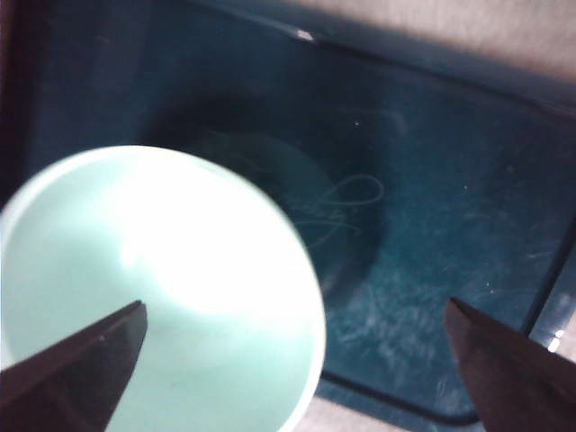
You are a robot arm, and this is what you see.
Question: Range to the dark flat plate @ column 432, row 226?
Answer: ~17.1 centimetres

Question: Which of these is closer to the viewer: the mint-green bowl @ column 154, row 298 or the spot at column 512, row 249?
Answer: the spot at column 512, row 249

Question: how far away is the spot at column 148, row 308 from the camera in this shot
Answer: ~19.5 centimetres

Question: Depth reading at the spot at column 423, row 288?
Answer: ~17.7 centimetres

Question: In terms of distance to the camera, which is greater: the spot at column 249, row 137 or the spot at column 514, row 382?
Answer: the spot at column 249, row 137

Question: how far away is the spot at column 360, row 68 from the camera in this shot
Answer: ~16.3 centimetres

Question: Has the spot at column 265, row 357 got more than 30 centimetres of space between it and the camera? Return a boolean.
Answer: false

